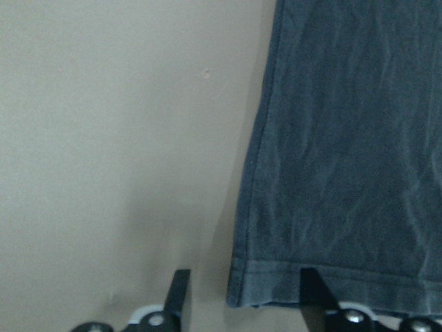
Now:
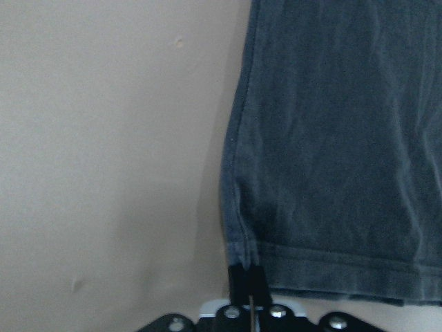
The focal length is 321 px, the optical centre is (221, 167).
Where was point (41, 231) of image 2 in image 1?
[79, 246]
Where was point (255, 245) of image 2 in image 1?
[269, 262]
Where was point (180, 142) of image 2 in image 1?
[204, 166]
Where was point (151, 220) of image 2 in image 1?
[176, 238]
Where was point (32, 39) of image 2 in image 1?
[76, 70]
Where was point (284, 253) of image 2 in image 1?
[296, 272]
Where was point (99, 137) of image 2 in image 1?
[132, 160]
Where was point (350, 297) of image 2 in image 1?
hidden
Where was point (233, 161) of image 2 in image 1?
[251, 184]
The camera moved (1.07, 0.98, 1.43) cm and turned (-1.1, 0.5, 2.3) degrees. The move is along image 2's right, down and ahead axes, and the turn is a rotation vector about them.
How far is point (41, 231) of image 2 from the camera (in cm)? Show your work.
In image 1: (79, 246)
Lens distortion: small
Without the rotation = (79, 246) rotated by (1.1, -0.5, -2.3) degrees = (79, 245)
Shift in x = 79 - 41 = 38 px
Pixels from centre = 79 - 221 = -142 px
Depth = (focal length * move right - pixels from centre * move ahead) / shift = (321 * 1.07 - (-142) * 1.43) / 38 = (343.47 - (-203.06)) / 38 = 546.53 / 38 = 14.4 cm
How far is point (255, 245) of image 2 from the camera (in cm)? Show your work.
In image 1: (269, 262)
Lens distortion: small
Without the rotation = (269, 262) rotated by (1.1, -0.5, -2.3) degrees = (270, 253)
Shift in x = 270 - 255 = 15 px
Pixels from centre = 270 - 221 = 49 px
Depth = (focal length * move right - pixels from centre * move ahead) / shift = (321 * 1.07 - 49 * 1.43) / 15 = (343.47 - 70.07) / 15 = 273.4 / 15 = 18.2 cm
